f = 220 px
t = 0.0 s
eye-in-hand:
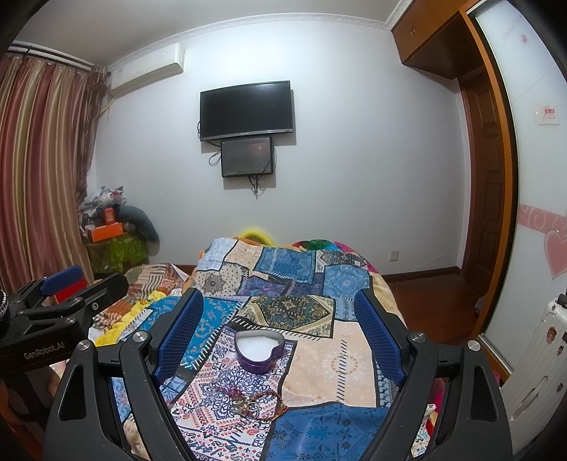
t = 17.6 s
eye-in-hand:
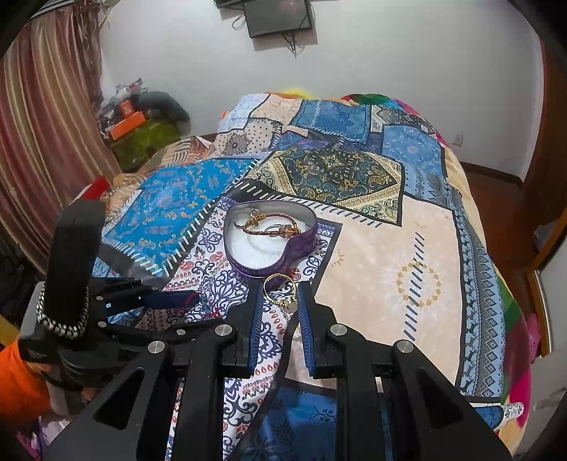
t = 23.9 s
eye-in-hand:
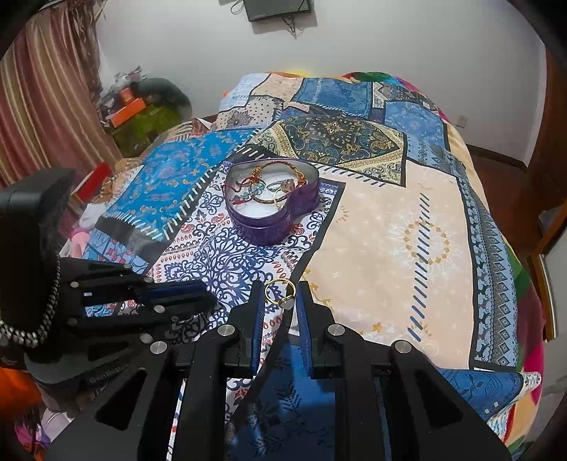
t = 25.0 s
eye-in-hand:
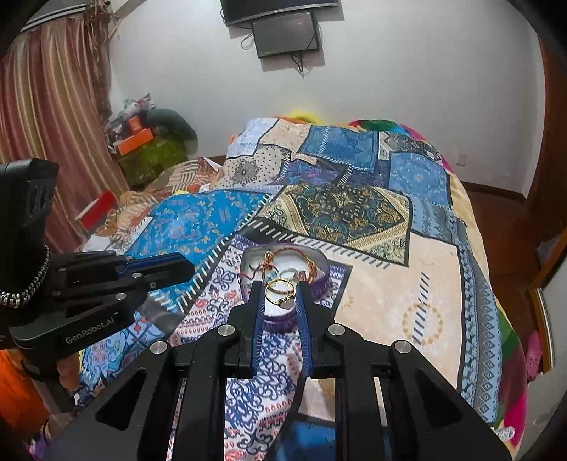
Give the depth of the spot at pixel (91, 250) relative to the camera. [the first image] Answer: approximately 1.36m
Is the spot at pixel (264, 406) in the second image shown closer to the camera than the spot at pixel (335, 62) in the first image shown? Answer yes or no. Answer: yes
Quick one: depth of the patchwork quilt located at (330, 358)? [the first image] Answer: approximately 0.38m
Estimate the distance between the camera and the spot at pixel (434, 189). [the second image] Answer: approximately 0.29m
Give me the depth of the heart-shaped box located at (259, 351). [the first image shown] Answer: approximately 0.36m
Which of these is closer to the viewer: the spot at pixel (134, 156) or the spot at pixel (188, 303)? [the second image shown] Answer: the spot at pixel (188, 303)
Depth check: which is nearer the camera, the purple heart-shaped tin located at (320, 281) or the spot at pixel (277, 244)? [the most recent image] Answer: the purple heart-shaped tin located at (320, 281)
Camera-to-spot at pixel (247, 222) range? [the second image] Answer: approximately 0.24m
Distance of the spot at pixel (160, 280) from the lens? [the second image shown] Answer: approximately 0.23m
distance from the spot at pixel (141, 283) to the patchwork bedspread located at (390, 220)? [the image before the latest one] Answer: approximately 0.24m
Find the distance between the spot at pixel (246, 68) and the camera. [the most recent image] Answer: approximately 1.17m
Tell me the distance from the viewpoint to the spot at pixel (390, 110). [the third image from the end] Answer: approximately 0.57m
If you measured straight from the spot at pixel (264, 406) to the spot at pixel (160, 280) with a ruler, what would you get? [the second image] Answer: approximately 0.18m
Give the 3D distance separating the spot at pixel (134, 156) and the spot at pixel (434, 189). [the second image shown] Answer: approximately 1.81m
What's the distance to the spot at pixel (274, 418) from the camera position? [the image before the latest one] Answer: approximately 0.09m
